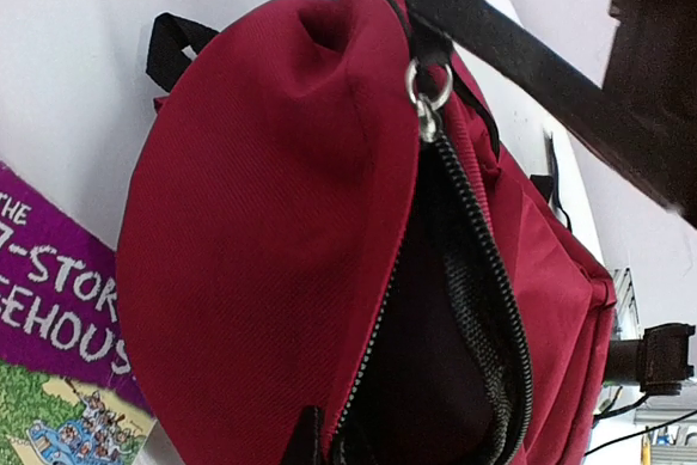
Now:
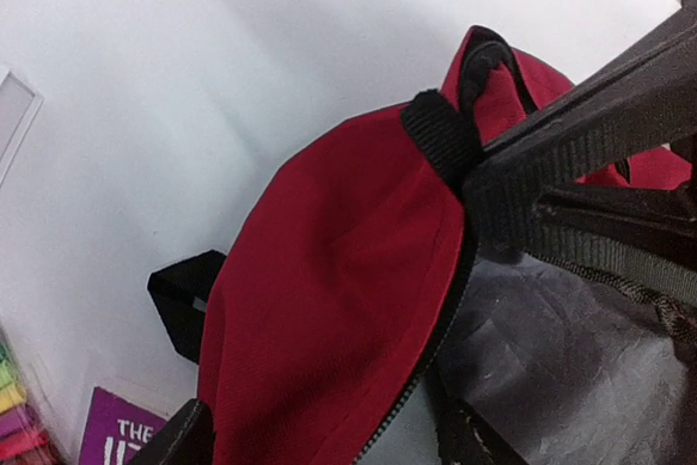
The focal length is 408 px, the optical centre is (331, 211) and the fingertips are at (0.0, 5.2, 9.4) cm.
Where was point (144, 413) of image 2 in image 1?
[28, 189]
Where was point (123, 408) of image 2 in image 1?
[8, 180]
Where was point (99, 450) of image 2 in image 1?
out of view
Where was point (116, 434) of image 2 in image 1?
out of view
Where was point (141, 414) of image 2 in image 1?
[25, 190]
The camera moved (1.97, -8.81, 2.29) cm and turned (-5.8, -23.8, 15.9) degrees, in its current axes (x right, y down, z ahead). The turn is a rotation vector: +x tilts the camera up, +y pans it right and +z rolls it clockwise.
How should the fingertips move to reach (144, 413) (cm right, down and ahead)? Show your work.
Match in image 1: (28, 189)
Lens distortion: too large to triangulate
Depth by eye ≈ 15.6 cm
Right of the camera ≈ -8.5 cm
Down from the camera ≈ 9.2 cm
Offset = (right, down, depth) - fingertips = (-8.5, 9.2, 15.6) - (0.0, 5.2, 9.4) = (-8.5, 4.0, 6.2) cm
Would closing now pinch that exact spot? no
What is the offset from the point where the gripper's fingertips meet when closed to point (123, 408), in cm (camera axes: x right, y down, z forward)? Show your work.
Match in image 1: (8, 180)
Lens distortion: too large to triangulate
Depth by eye ≈ 15.6 cm
Right of the camera ≈ -9.6 cm
Down from the camera ≈ 9.1 cm
Offset = (right, down, depth) - fingertips = (-9.6, 9.1, 15.6) - (0.0, 5.2, 9.4) = (-9.6, 3.9, 6.2) cm
Would closing now pinch that exact spot? no
